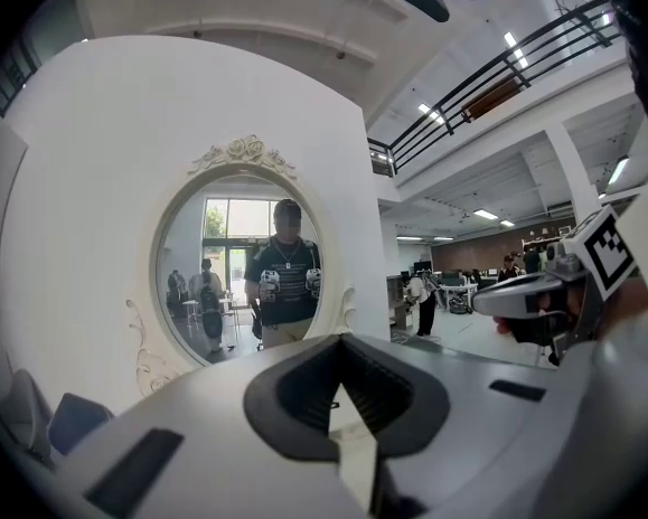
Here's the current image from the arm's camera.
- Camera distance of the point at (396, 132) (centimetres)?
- The depth is 365.6 cm.
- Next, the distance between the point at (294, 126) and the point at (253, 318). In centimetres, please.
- Around 62.8 cm.
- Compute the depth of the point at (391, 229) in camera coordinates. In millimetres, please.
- Roughly 4035 mm from the viewpoint.
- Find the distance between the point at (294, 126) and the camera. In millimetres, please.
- It's roughly 492 mm from the lens.
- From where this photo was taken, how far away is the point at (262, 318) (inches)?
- Its depth is about 17.3 in.
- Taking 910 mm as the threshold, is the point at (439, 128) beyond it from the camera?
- Yes.
